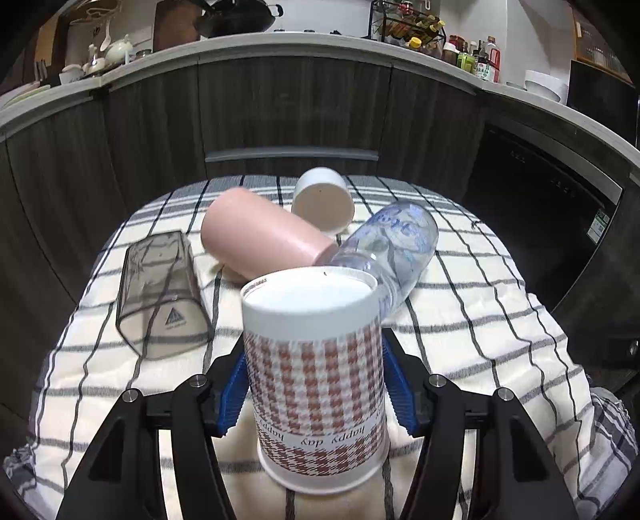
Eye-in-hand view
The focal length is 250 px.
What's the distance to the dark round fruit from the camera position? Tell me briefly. I'd need a view that shows the dark round fruit, and this one doesn't.
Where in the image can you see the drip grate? This photo doesn't show any drip grate.
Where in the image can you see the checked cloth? (481, 320)
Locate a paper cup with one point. (315, 385)
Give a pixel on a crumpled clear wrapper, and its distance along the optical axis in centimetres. I don't see any crumpled clear wrapper in this image.
